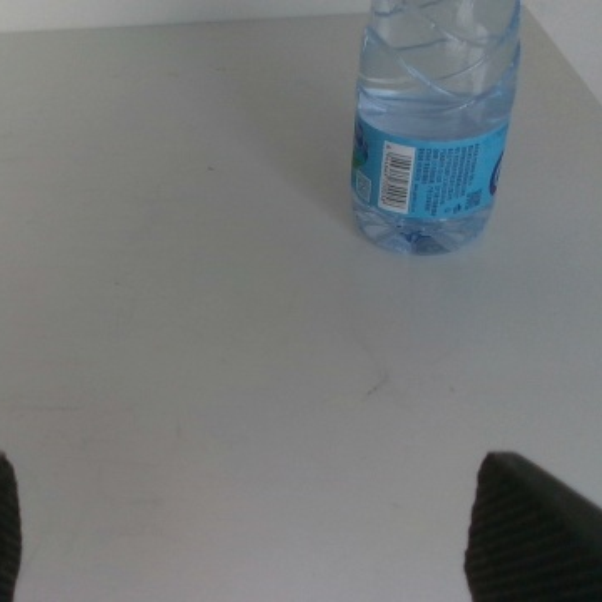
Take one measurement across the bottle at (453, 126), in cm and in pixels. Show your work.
Real span: about 5.9 cm
Edges: (357, 119), (506, 130)
Span in pixels = sqrt((506 - 357)^2 + (130 - 119)^2) = 149 px
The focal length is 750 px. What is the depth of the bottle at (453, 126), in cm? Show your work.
Distance = focal length * real span / span in pixels = 750 * 5.9 / 149 = 29.7 cm
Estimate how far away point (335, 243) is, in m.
0.363
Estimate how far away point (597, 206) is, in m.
0.372
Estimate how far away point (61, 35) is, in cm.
59.3
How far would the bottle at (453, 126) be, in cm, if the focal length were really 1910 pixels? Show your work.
Distance = focal length * real span / span in pixels = 1910 * 5.9 / 149 = 75.6 cm
